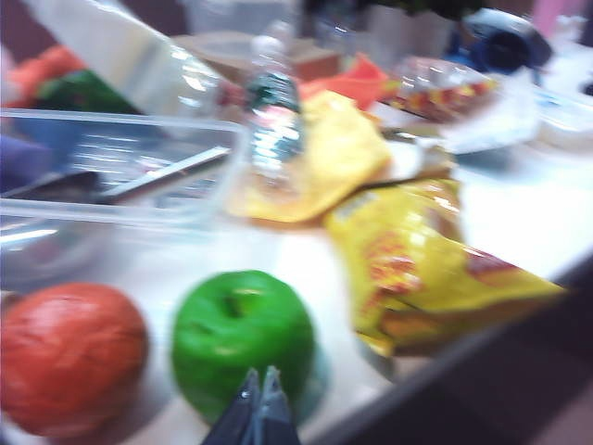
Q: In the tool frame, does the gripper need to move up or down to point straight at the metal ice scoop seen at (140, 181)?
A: Down.
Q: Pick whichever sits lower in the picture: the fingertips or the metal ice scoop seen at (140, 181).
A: The fingertips.
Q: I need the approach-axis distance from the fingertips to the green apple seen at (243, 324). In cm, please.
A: About 8.8 cm.
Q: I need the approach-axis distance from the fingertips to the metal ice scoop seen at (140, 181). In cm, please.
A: About 22.9 cm.
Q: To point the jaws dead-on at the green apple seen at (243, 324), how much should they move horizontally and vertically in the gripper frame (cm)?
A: 2.1 cm to the left, then 6.1 cm down.
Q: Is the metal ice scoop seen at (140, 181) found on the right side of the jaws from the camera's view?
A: No.
